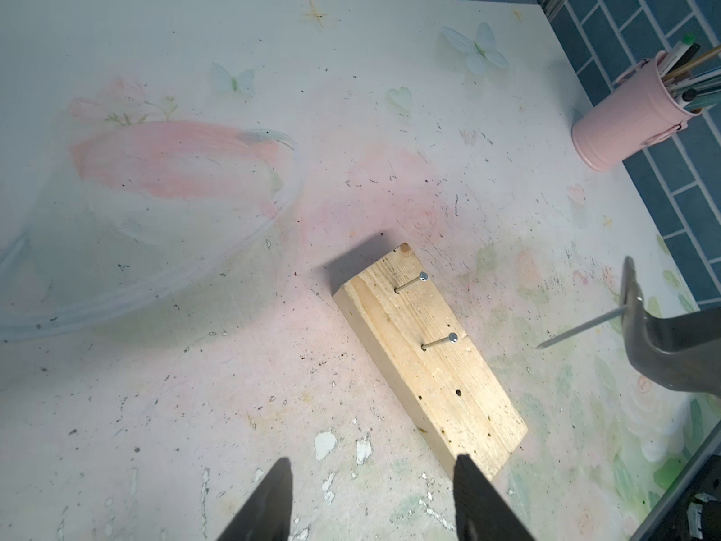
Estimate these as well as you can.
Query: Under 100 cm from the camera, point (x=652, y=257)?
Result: Yes.
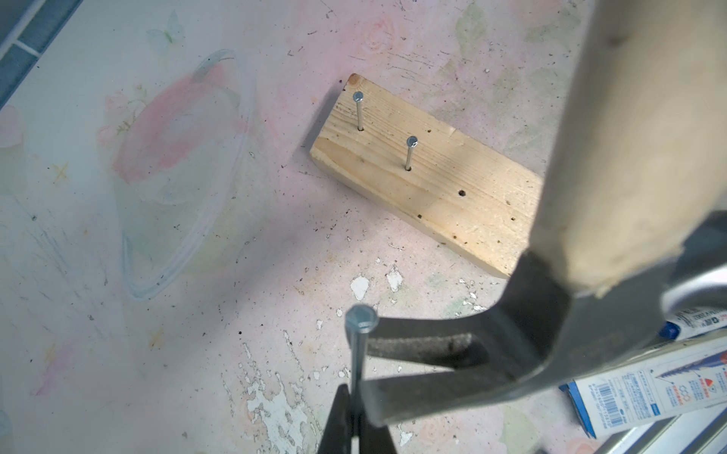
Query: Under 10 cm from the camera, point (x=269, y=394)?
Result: No.
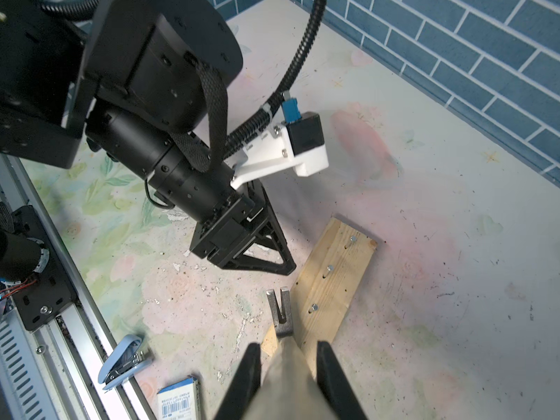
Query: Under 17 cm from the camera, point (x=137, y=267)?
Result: No.
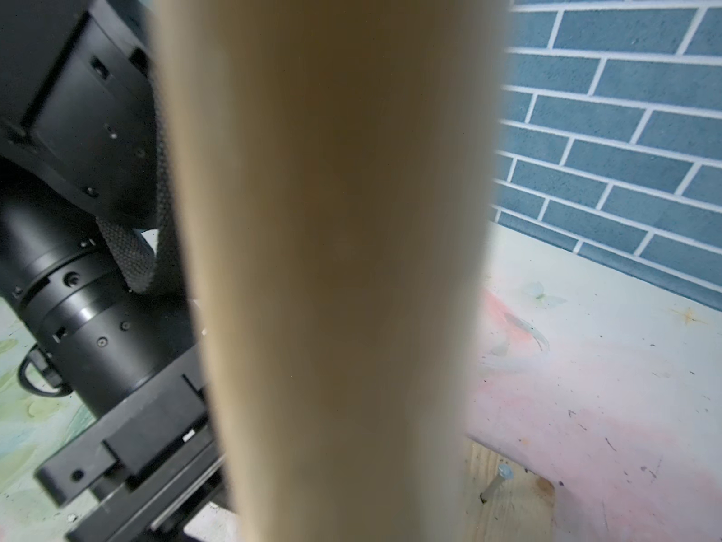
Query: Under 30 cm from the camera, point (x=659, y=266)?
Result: No.
